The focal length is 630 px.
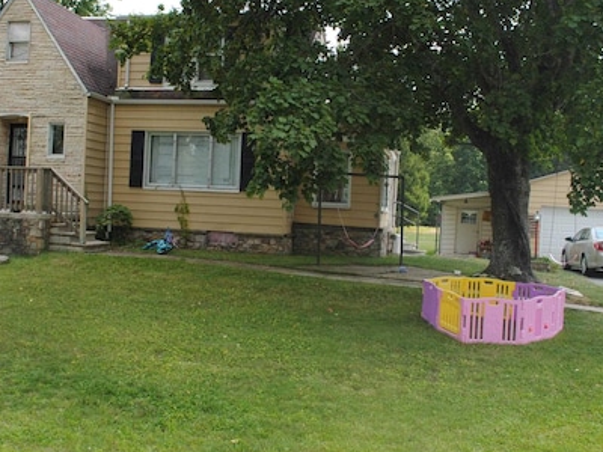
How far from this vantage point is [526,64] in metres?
9.64

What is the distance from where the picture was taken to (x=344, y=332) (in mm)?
8150

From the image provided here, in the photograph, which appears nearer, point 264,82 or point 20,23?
point 264,82

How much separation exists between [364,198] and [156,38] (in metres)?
6.80

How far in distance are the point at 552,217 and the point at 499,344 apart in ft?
62.0

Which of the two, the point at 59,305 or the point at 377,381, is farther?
the point at 59,305

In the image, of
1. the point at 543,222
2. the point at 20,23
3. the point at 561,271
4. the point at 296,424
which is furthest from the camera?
the point at 543,222

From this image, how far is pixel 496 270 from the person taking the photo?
38.6 ft

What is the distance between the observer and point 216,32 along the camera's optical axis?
10.4 m

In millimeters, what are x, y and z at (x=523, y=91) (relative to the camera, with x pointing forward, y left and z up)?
(9232, -3177, 1942)

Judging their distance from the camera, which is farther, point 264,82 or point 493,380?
point 264,82

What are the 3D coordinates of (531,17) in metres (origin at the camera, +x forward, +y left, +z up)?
(9.97, -3.55, 3.25)

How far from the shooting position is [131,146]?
16.0 meters

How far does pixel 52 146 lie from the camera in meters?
15.6

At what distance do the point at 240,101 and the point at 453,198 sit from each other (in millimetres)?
19356

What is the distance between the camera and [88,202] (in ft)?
49.4

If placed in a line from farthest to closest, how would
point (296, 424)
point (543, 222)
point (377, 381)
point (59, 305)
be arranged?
point (543, 222) → point (59, 305) → point (377, 381) → point (296, 424)

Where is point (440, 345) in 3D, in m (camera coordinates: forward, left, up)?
(7.67, -1.66, -1.43)

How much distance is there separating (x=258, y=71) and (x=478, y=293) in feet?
15.3

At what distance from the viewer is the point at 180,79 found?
459 inches

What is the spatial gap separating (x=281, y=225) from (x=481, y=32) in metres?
7.53

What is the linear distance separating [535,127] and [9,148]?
43.3 feet

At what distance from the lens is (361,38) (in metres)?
9.96
